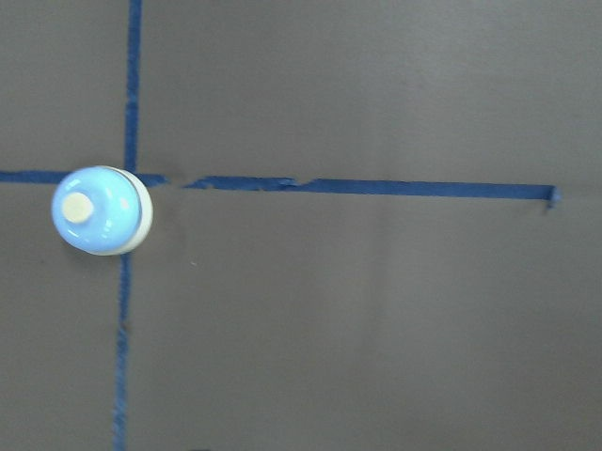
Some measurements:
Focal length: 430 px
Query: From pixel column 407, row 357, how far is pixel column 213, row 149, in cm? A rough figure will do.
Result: Pixel column 213, row 149 lies at a distance from pixel column 407, row 357 of about 21 cm.
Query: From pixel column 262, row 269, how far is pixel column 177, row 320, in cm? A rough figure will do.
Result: Pixel column 177, row 320 lies at a distance from pixel column 262, row 269 of about 8 cm.
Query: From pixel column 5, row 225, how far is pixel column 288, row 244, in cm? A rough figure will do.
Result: Pixel column 288, row 244 lies at a distance from pixel column 5, row 225 of about 22 cm.
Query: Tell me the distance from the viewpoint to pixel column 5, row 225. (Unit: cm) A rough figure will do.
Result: Measured from the camera, pixel column 5, row 225 is 34 cm away.
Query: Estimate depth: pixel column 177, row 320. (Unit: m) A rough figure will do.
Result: The z-distance from the camera to pixel column 177, row 320 is 0.32 m.
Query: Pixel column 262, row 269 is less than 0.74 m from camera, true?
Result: yes
